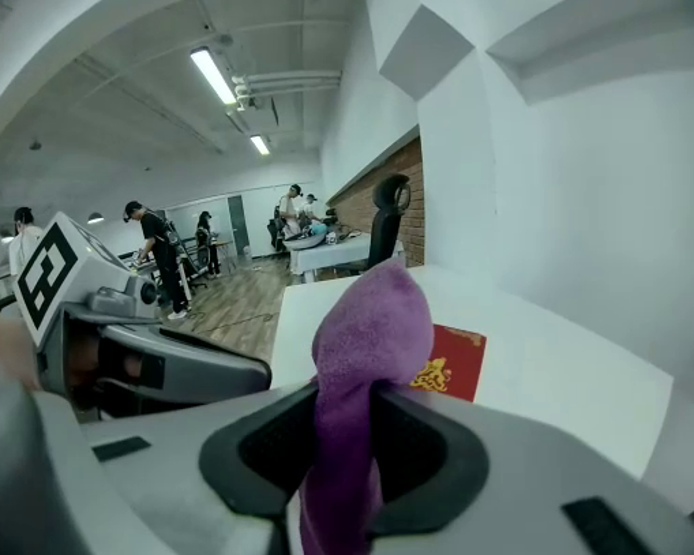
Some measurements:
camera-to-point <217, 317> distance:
217.0 cm
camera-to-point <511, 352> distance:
27.8 cm
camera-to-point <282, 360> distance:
33.8 cm
